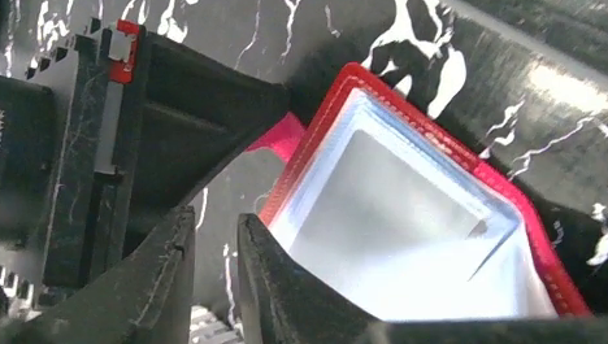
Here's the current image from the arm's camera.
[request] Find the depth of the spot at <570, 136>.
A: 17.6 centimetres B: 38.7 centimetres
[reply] A: 17.6 centimetres
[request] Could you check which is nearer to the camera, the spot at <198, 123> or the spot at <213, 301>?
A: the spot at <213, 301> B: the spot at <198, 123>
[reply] B: the spot at <198, 123>
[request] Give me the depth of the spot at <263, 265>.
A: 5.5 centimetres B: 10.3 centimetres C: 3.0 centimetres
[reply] B: 10.3 centimetres
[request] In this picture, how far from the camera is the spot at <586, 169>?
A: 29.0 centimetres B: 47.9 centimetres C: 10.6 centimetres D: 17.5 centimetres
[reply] D: 17.5 centimetres
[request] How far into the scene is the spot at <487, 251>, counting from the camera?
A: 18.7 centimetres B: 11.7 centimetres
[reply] A: 18.7 centimetres
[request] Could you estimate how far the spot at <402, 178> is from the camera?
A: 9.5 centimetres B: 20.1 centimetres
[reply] B: 20.1 centimetres
